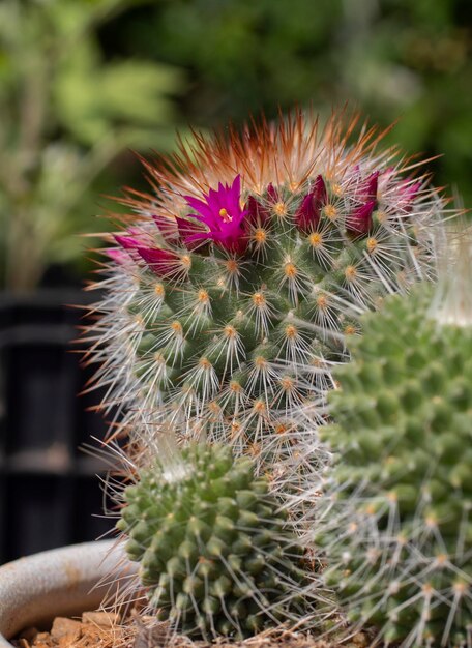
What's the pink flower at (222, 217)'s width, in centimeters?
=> 1.6
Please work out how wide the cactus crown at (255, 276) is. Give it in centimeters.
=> 9.3
